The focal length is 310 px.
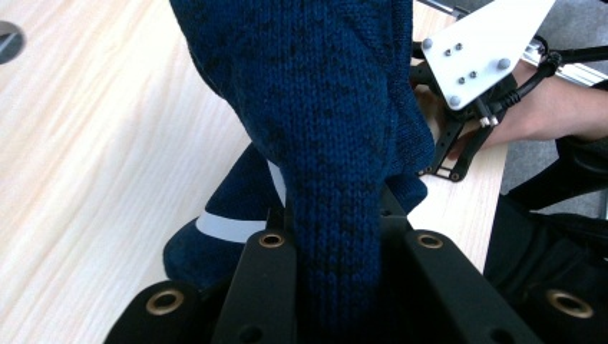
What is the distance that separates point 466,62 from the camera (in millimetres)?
206

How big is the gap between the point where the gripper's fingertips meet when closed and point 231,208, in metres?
0.053

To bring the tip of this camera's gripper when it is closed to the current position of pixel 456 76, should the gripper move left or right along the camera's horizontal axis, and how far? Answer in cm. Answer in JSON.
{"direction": "right", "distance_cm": 9.4}

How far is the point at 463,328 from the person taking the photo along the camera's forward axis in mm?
48

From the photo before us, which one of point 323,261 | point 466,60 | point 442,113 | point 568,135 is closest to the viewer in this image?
point 323,261

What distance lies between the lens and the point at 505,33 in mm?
192

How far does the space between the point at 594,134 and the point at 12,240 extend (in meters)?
0.525

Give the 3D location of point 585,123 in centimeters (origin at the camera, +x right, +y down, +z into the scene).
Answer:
(25.5, -4.4, 28.0)

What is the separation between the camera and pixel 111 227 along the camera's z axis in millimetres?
266

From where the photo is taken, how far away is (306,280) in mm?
74

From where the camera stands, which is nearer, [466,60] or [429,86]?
[466,60]

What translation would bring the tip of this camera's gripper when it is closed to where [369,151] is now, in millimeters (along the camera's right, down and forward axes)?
(7, -13, -33)

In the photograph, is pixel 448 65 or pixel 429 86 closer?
pixel 448 65

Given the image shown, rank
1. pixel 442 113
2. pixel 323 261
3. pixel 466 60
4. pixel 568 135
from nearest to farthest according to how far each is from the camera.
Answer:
1. pixel 323 261
2. pixel 466 60
3. pixel 442 113
4. pixel 568 135

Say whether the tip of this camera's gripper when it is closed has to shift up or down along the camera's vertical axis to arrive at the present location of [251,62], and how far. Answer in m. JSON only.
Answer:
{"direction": "up", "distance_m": 0.038}

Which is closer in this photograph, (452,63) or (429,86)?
(452,63)

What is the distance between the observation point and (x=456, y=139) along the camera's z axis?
266 mm

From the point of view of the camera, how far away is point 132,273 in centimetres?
25.9

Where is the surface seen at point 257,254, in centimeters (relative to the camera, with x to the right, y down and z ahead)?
(-1.1, 1.9, 7.1)

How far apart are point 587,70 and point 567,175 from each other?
0.157m

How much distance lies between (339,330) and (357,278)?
0.042 ft

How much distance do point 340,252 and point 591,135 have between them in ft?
1.148

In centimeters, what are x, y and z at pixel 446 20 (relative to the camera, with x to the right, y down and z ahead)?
(17.0, -18.1, 37.0)

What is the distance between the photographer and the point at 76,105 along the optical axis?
290 millimetres

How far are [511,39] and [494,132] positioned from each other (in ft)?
0.314

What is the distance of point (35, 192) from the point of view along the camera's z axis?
0.266 meters

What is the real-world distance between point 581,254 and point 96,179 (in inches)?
21.75
